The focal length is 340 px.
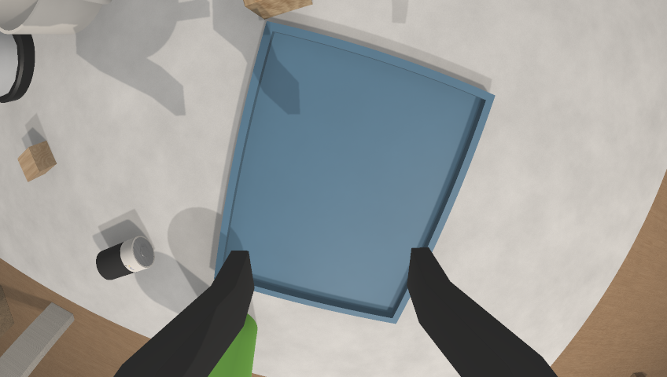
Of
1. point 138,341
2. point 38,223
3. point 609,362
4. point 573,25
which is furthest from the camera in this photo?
point 609,362

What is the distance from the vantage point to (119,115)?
25.9 cm

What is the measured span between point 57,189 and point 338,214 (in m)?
0.312

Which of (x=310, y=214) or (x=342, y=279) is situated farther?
(x=342, y=279)

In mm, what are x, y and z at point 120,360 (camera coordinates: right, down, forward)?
(-1055, 852, 1276)

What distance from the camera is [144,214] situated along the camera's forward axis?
292 mm

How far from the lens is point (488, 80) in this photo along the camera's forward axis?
9.68 inches

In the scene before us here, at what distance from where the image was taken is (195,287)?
0.319 meters

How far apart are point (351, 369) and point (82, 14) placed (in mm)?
464

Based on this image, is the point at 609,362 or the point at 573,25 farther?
the point at 609,362

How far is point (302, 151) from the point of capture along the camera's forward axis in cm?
26.6

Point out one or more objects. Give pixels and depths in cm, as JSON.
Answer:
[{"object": "battery", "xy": [125, 258], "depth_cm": 27.3}, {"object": "block", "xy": [36, 160], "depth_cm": 24.7}, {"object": "tray", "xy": [344, 170], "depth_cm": 27.1}]

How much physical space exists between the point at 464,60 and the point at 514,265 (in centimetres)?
21.1

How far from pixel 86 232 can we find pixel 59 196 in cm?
5.3

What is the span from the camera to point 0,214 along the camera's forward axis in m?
0.300

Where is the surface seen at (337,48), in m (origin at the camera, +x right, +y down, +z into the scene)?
(0.003, -0.105, 0.235)

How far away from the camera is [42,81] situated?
0.244 meters

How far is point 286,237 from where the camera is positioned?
29.3 centimetres
